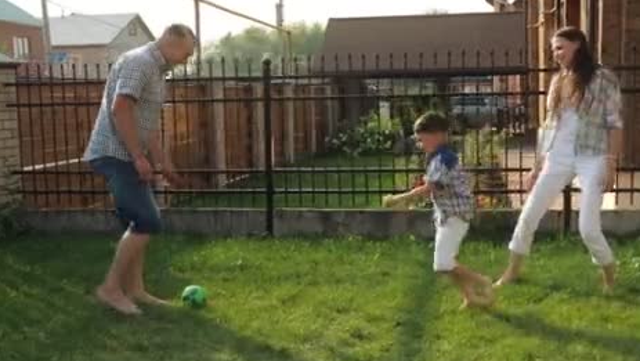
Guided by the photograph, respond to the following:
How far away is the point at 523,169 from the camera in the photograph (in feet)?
25.8

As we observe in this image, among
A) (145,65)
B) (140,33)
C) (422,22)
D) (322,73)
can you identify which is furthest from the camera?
(140,33)

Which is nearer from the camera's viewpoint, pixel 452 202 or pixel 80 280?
pixel 452 202

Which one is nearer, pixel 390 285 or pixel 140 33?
pixel 390 285

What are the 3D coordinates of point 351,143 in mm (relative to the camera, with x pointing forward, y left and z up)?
(13527, -469, 550)

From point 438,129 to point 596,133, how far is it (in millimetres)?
950

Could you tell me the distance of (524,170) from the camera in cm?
789

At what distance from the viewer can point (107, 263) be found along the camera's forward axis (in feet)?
21.9

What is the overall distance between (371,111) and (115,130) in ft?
27.5

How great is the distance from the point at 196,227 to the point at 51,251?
132 centimetres

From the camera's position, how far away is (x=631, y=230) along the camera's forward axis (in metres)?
7.39

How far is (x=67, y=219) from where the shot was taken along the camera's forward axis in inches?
325

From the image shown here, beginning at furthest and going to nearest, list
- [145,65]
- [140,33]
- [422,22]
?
[140,33], [422,22], [145,65]

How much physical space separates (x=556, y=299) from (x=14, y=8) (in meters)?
62.5

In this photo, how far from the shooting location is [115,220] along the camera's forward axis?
8.13 m

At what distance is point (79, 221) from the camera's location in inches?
324

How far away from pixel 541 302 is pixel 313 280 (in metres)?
1.53

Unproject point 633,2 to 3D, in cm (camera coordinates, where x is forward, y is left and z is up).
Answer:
(879, -301, 171)

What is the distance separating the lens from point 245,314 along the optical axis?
17.0 feet

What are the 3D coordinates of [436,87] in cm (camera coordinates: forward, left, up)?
(1034, -131, 104)

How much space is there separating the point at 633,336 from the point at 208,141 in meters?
9.21

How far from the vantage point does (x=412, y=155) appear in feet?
36.5
